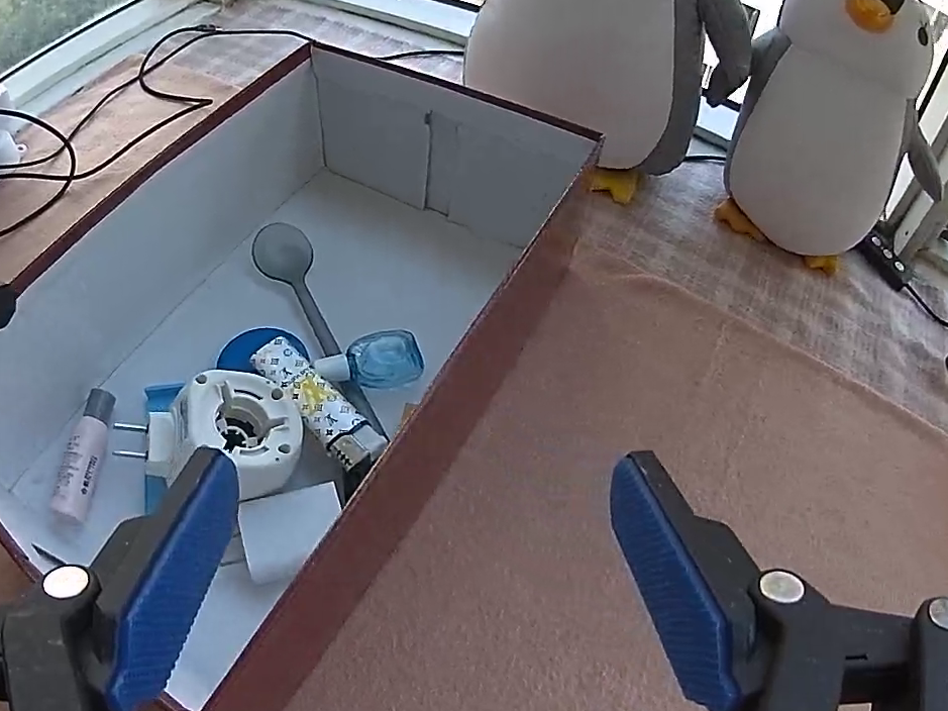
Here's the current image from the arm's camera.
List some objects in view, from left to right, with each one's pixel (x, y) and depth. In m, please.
- white round plastic part: [244, 416], 0.281 m
- small white box: [279, 532], 0.253 m
- gray spoon: [282, 252], 0.371 m
- blue transparent bottle: [389, 359], 0.320 m

